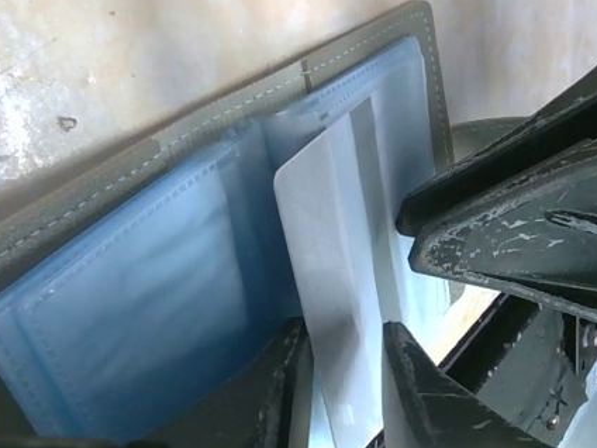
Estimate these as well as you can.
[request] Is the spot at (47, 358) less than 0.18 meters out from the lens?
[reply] Yes
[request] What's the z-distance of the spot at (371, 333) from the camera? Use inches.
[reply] Roughly 6.6 inches
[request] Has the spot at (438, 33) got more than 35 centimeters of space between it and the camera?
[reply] No
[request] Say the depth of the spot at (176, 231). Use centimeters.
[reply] Roughly 12.1 centimeters
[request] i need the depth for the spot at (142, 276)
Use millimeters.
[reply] Roughly 116 millimeters
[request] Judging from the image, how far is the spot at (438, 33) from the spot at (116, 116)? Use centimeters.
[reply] Roughly 11.3 centimeters
